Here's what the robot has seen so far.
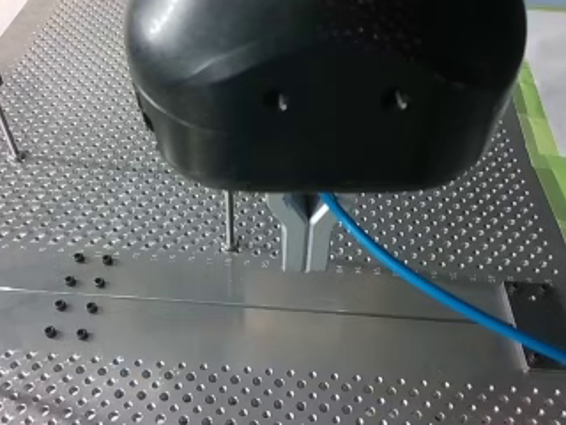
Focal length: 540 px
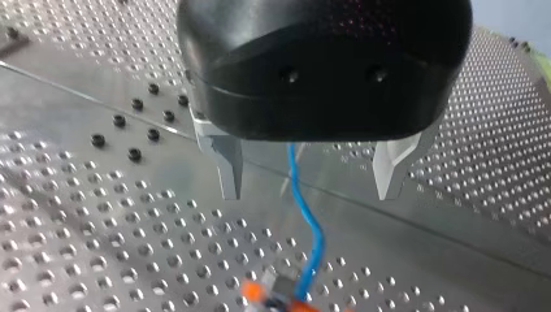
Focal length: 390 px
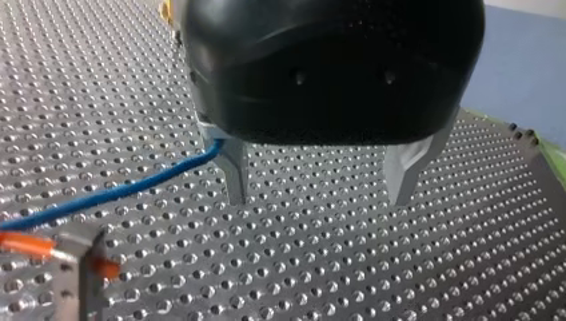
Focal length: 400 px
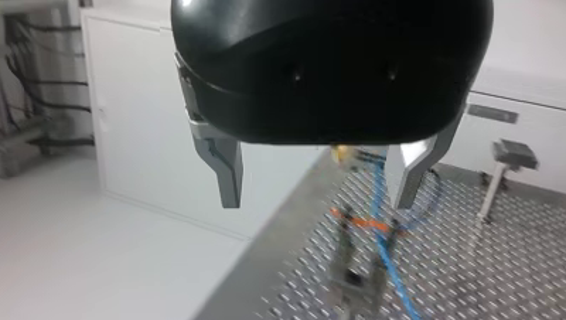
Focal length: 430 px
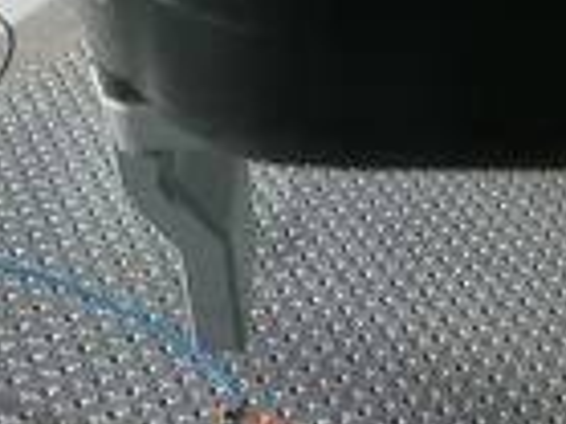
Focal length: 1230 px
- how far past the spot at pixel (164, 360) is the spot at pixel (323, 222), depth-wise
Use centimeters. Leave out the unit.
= 12.6
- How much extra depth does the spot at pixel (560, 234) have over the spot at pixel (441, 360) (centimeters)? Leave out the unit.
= 11.9
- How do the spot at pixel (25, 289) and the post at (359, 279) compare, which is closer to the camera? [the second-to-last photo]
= post at (359, 279)
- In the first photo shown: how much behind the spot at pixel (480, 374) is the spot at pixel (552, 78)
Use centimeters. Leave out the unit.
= 36.3
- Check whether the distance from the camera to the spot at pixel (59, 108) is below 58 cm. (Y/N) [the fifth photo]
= N
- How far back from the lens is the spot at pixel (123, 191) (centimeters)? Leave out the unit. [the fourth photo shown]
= 175.5
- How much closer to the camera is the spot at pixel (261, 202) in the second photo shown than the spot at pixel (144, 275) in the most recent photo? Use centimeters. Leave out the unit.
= 44.7
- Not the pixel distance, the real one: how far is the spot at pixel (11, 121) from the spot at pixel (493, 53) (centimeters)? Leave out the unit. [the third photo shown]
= 98.1
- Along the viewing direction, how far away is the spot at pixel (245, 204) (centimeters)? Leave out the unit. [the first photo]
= 63.5
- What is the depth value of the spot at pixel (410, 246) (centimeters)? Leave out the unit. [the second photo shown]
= 32.8
